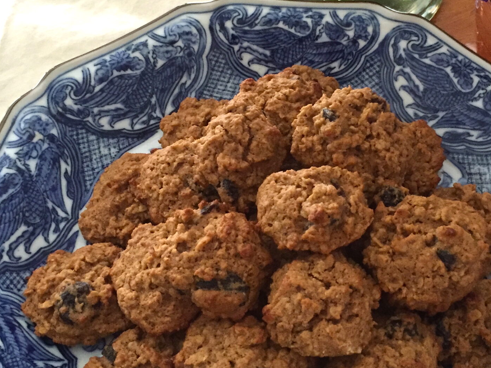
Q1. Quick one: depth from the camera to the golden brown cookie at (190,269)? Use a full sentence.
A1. Measured from the camera, the golden brown cookie at (190,269) is 0.45 m away.

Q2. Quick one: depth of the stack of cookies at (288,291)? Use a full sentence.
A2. Measured from the camera, the stack of cookies at (288,291) is 0.45 m away.

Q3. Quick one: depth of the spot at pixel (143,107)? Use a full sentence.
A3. Measured from the camera, the spot at pixel (143,107) is 0.54 m away.

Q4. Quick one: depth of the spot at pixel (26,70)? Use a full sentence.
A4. Measured from the camera, the spot at pixel (26,70) is 0.56 m away.

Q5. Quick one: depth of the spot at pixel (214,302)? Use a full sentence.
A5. Measured from the camera, the spot at pixel (214,302) is 0.45 m away.

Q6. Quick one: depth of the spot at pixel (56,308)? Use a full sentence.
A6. Measured from the camera, the spot at pixel (56,308) is 0.47 m away.

